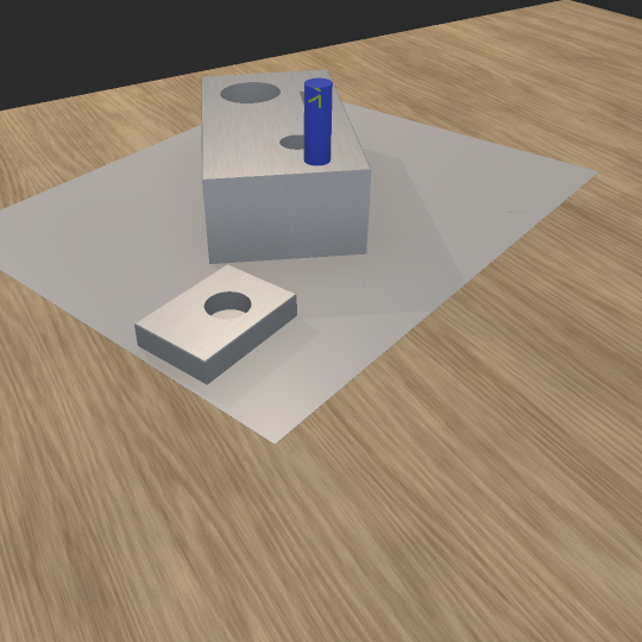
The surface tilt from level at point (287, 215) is 90 deg.
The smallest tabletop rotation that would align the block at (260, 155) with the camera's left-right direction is 82 deg.
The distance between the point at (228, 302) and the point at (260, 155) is 3 in.
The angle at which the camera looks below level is 37 deg.
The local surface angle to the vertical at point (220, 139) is 90 deg.
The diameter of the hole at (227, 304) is 1 in.
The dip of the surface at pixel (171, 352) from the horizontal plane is 89 deg.
